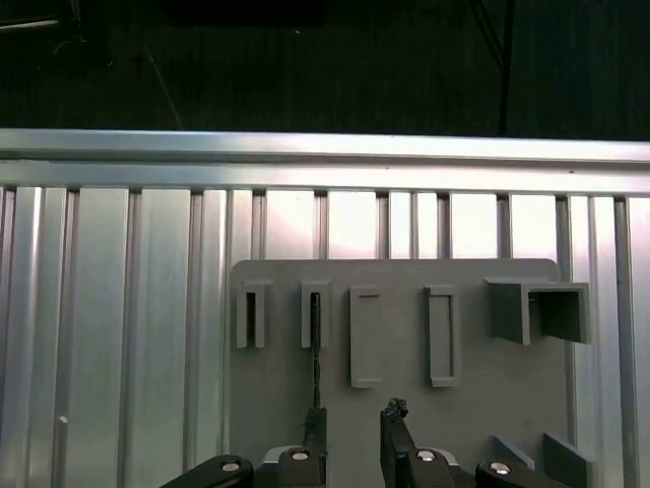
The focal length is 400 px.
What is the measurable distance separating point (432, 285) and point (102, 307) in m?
0.20

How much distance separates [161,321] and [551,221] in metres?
0.26

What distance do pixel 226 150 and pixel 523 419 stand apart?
0.822ft

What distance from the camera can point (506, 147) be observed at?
0.864 ft

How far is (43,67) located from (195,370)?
1.19 metres

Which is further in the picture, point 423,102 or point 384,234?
point 423,102

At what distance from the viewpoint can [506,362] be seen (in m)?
0.25

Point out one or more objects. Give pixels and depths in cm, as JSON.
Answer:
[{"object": "grey holder tray", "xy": [468, 408], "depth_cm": 24.7}, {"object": "ribbed metal table", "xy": [121, 306], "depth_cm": 24.9}]

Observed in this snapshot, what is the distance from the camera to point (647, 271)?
0.26 metres

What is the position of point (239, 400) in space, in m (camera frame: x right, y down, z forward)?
(-0.051, 0.091, 0.242)

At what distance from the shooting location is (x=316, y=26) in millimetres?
1092

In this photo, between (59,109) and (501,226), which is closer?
(501,226)

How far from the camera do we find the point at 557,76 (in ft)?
3.65

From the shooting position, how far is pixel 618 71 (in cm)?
112.5

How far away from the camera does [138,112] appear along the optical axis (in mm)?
1056

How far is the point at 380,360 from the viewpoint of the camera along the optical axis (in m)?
0.24

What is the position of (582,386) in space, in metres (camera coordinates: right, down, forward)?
(0.167, 0.088, 0.256)
